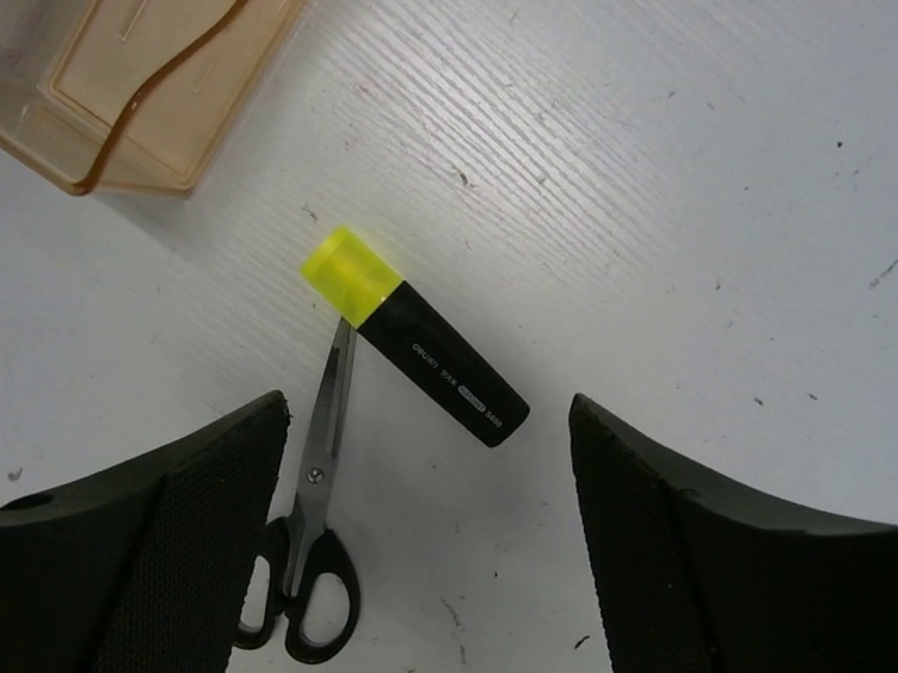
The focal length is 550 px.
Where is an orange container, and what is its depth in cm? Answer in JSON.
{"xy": [122, 91], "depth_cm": 21.2}
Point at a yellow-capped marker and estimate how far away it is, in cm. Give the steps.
Position in the image: (354, 279)
Opposite edges: (319, 248), (514, 428)
Size in the image = √((514 - 319)² + (428 - 248)²) = 265 px
True size ≈ 10.3 cm
Distance from the camera = focal length × true size / size in the image = 550 × 10.3 / 265 = 21.4 cm
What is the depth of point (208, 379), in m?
0.23
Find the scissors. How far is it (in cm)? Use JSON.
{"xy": [300, 550], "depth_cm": 23.9}
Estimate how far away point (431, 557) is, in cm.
24.2
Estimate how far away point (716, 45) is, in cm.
20.3
